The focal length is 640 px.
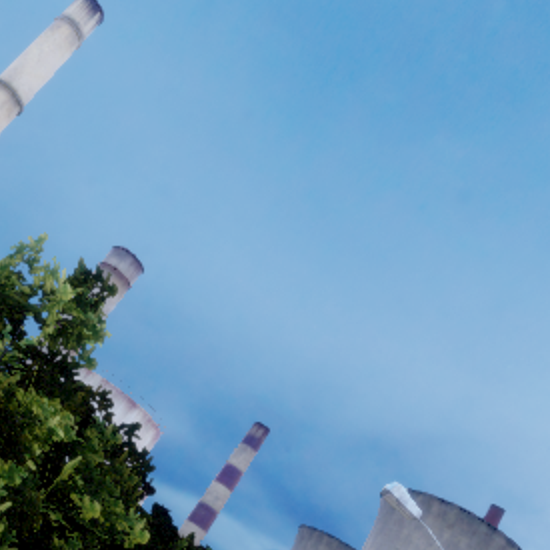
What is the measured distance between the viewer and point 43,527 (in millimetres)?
13162

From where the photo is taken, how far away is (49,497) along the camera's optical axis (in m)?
13.9

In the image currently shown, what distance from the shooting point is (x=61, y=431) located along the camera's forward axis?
36.3ft

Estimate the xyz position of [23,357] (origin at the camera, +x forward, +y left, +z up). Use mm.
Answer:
(12595, 5266, -1700)

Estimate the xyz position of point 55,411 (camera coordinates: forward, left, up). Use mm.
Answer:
(11384, 4187, -2570)

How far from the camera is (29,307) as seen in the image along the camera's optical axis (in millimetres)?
10921

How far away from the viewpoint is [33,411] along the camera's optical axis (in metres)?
11.2

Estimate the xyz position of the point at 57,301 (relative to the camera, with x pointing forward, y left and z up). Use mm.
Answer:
(11488, 4066, -505)

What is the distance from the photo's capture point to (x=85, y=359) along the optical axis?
41.1 feet

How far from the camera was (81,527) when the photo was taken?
1370cm

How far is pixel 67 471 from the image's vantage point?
1342 centimetres

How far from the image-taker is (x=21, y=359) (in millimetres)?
12182
